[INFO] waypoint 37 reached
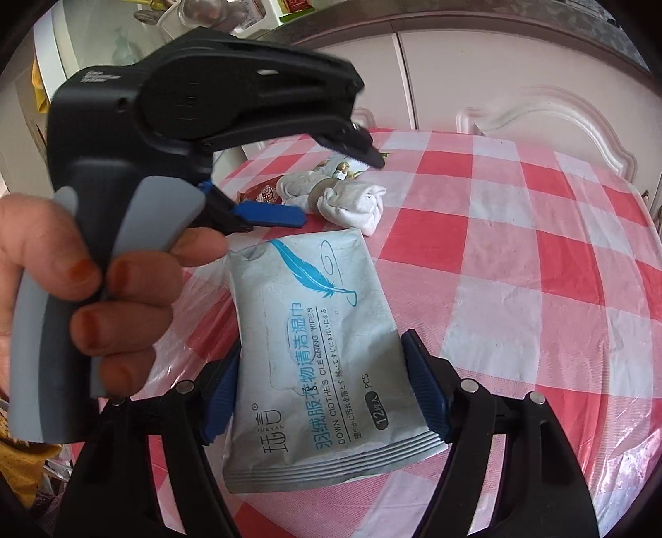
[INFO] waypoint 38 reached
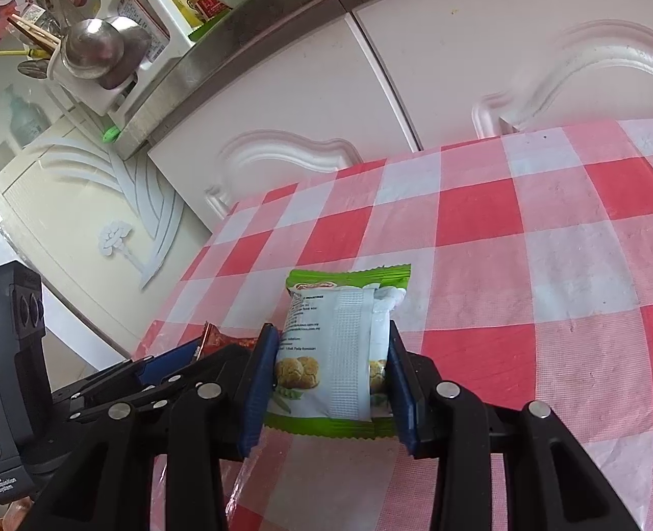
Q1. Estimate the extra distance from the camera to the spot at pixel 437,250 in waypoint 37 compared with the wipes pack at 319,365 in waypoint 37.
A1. Looks like 0.05 m.

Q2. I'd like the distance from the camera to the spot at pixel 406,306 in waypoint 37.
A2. I'd say 0.14 m.

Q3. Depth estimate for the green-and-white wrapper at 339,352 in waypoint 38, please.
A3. Around 0.10 m.

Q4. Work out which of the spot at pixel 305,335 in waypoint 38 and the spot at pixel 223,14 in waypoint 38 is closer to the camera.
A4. That would be the spot at pixel 305,335 in waypoint 38.

